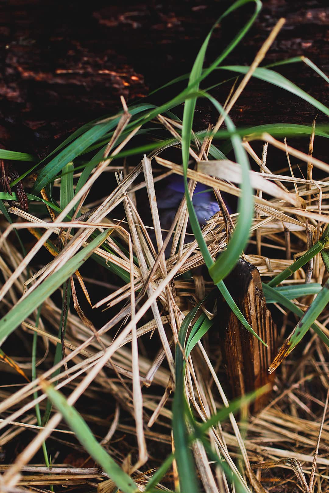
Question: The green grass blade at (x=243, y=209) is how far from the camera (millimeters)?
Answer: Approx. 195 millimeters.

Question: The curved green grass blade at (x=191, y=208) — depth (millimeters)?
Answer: Approx. 232 millimeters.

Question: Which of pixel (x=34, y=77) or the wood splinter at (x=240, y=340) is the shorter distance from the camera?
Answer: Pixel (x=34, y=77).

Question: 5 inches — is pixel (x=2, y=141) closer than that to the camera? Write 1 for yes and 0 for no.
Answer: 0

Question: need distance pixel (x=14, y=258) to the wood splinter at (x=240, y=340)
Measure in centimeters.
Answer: Approx. 21.1 centimeters.

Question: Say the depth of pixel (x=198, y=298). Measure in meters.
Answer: Approx. 0.300 meters.

